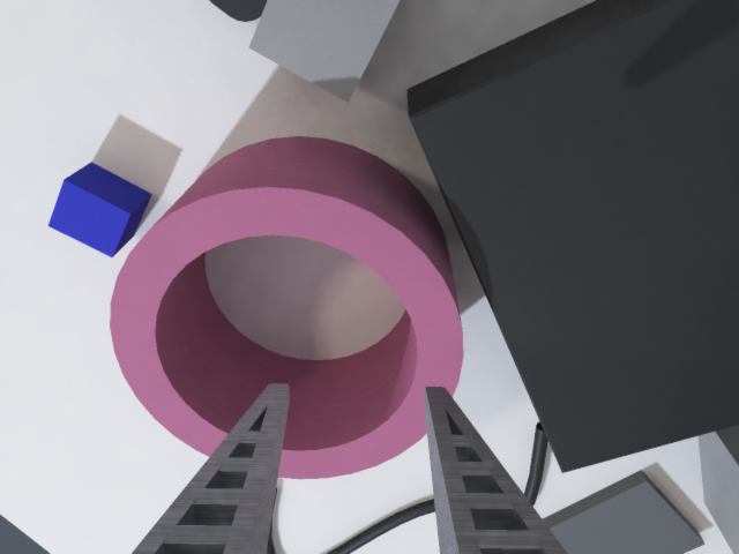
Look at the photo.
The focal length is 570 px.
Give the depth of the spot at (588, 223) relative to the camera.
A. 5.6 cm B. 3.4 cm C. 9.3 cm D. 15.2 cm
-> D. 15.2 cm
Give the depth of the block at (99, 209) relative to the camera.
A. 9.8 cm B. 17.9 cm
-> B. 17.9 cm
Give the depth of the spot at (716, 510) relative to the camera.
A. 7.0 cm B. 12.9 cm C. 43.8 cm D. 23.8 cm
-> D. 23.8 cm
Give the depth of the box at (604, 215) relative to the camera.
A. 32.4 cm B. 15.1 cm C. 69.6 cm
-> B. 15.1 cm
